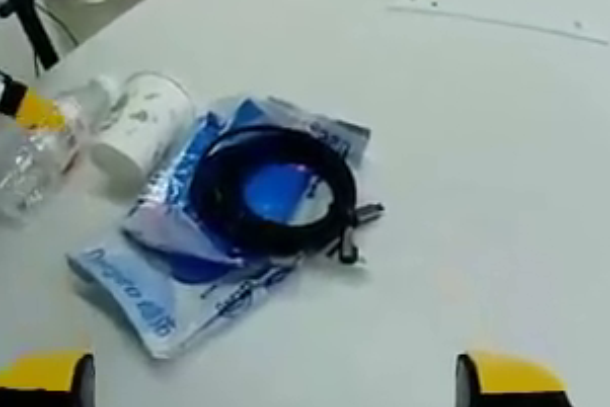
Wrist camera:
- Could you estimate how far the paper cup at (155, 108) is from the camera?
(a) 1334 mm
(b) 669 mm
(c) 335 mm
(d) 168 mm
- c
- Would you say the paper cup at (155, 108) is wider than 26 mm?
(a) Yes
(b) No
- a
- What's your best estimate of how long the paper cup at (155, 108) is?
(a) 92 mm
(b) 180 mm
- a
